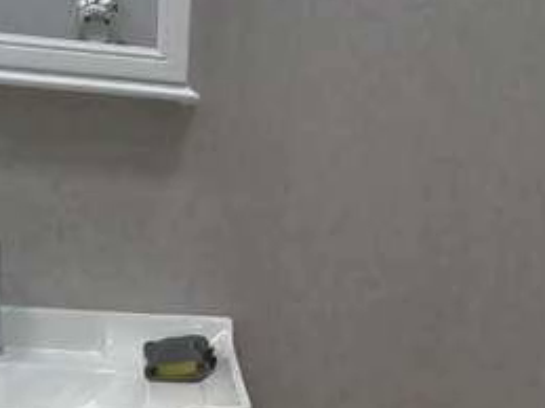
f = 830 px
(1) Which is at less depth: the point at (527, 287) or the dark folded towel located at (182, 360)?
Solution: It's the dark folded towel located at (182, 360).
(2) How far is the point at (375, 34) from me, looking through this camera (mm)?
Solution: That's 1334 mm.
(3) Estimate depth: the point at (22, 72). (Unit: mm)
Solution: 1203 mm or so.
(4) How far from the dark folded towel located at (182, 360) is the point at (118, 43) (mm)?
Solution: It comes to 470 mm.
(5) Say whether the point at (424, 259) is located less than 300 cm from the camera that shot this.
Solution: yes
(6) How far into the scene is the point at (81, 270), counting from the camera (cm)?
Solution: Close to 132.0 cm.
